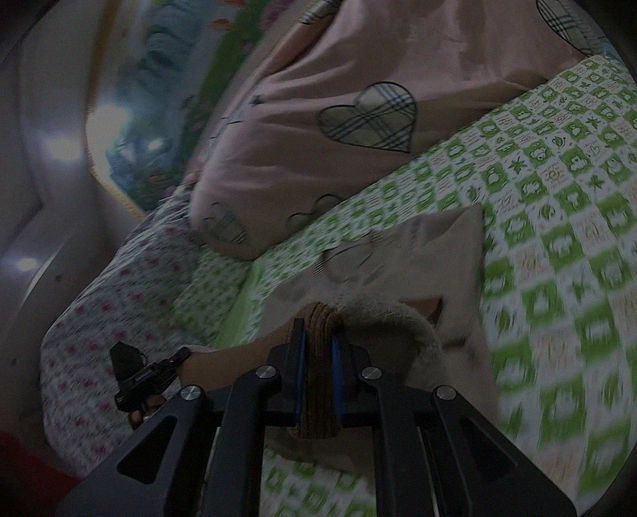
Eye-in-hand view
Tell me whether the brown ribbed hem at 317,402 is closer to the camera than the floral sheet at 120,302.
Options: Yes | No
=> Yes
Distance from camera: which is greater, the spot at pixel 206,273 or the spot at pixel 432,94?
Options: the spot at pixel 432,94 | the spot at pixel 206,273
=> the spot at pixel 206,273
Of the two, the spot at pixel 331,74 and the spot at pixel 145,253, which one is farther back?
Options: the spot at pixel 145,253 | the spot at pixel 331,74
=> the spot at pixel 145,253
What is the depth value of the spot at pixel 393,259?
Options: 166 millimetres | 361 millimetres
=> 361 millimetres
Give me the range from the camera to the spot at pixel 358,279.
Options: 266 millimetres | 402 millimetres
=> 402 millimetres
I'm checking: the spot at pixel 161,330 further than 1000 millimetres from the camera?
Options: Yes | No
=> No
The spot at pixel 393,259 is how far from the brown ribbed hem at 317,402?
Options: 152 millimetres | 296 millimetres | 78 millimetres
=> 296 millimetres
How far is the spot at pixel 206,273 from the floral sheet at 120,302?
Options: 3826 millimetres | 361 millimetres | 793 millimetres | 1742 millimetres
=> 361 millimetres
